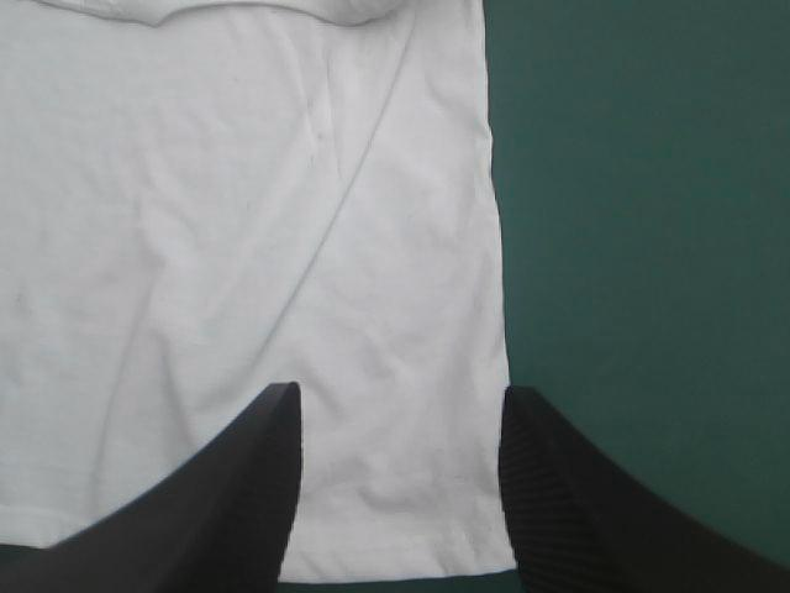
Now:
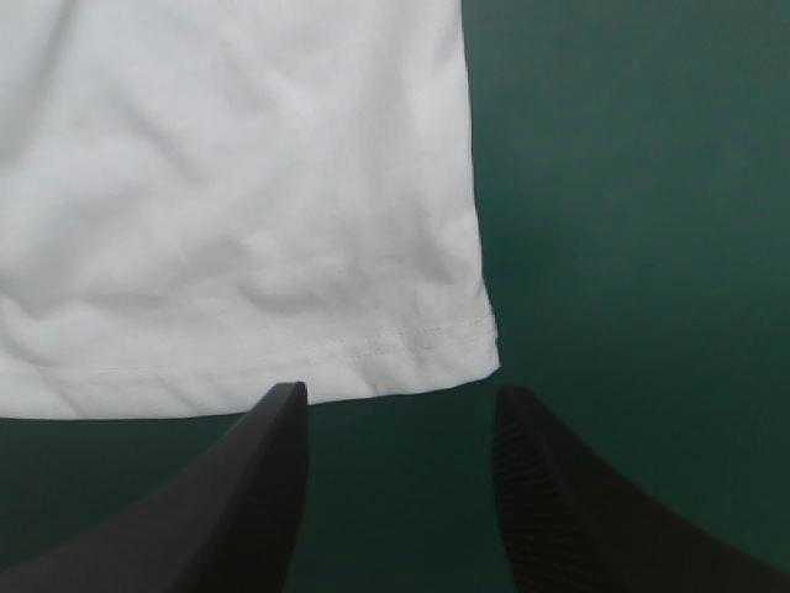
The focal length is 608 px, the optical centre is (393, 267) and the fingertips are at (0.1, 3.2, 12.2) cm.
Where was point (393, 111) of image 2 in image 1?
[464, 384]
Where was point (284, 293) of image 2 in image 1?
[389, 497]
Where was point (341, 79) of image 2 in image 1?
[433, 363]
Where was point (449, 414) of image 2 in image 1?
out of view
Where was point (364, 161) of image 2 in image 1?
[446, 413]
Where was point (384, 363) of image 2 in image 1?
[453, 552]
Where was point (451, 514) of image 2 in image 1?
out of view
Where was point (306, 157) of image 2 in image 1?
[410, 408]
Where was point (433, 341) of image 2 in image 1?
[486, 537]
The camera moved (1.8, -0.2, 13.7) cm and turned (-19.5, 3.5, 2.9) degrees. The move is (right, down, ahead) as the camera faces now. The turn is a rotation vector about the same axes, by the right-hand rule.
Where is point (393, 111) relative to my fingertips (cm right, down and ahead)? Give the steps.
In image 1: (464, 384)
Lens distortion: small
Corrected for the turn = (464, 384) rotated by (19.5, -3.5, -2.9) degrees = (426, 172)
Shift in y = 172 − 111 = 61 px
Pixels from centre = 172 − 267 = -95 px
Depth = (focal length × move down − pixels from centre × move ahead) ÷ shift = (608 × (-0.2) − (-95) × 13.7) ÷ 61 = (-121.6 − (-1301.5)) ÷ 61 = 1179.9 ÷ 61 = 19.3 cm
Right of the camera = (x − centre x) × depth ÷ focal length = (393 − 393) × 19.3 ÷ 608 = 0.0 cm
Down from the camera = (y − centre y) × depth ÷ focal length = (111 − 267) × 19.3 ÷ 608 = -5.0 cm
Offset = (right, down, depth) − fingertips = (0.0, -5.0, 19.3) − (0.1, 3.2, 12.2) = (-0.1, -8.2, 7.1) cm
If I closed now, would that point be between the fingertips? no
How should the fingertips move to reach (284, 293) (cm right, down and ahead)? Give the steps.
In image 1: (389, 497)
Lens distortion: small
Corrected for the turn = (389, 497) rotated by (19.5, -3.5, -2.9) degrees = (359, 281)
Shift in x = 359 − 284 = 75 px
Pixels from centre = 359 − 393 = -34 px
Depth = (focal length × move right − pixels from centre × move ahead) ÷ shift = (608 × 1.8 − (-34) × 13.7) ÷ 75 = (1094.4 − (-465.8)) ÷ 75 = 1560.2 ÷ 75 = 20.8 cm
Right of the camera = (x − centre x) × depth ÷ focal length = (284 − 393) × 20.8 ÷ 608 = -3.7 cm
Down from the camera = (y − centre y) × depth ÷ focal length = (293 − 267) × 20.8 ÷ 608 = 0.9 cm
Offset = (right, down, depth) − fingertips = (-3.7, 0.9, 20.8) − (0.1, 3.2, 12.2) = (-3.8, -2.3, 8.6) cm
If I closed now, would that point be between the fingertips? no
